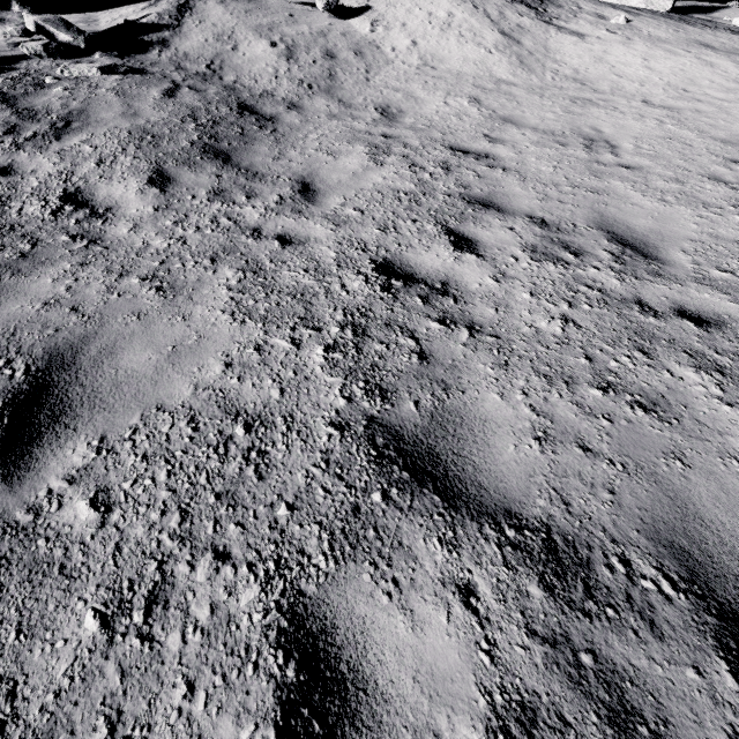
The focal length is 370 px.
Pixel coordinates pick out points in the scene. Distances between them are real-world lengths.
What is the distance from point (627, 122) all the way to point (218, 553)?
10.3 m

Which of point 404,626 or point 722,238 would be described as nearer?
point 404,626

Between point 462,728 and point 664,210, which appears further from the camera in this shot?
point 664,210

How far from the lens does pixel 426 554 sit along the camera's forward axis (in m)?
1.85

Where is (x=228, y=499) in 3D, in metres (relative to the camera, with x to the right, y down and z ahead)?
(-0.77, 0.71, 2.01)

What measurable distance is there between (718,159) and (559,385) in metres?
6.84

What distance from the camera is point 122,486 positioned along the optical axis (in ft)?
6.70

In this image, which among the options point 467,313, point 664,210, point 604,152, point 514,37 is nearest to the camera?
point 467,313

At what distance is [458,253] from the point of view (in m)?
4.09

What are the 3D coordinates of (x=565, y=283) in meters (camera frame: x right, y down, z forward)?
(1.98, -0.87, 3.74)

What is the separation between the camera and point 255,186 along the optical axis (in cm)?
523

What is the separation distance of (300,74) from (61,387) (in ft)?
30.8

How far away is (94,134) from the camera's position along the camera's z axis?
570 cm

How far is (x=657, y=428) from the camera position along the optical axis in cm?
249

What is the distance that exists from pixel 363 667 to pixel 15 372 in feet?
9.79

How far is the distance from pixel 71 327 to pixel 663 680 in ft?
14.0

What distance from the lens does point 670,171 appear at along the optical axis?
5.95 meters

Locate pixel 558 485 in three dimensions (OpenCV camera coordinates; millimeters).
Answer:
(1100, 676, 2152)

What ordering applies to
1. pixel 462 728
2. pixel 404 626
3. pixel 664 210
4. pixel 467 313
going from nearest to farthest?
pixel 462 728, pixel 404 626, pixel 467 313, pixel 664 210

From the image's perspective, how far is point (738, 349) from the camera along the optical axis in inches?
122

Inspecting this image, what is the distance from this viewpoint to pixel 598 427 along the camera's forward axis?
8.13 ft

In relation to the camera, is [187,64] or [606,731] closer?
[606,731]

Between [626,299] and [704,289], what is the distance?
0.89 m
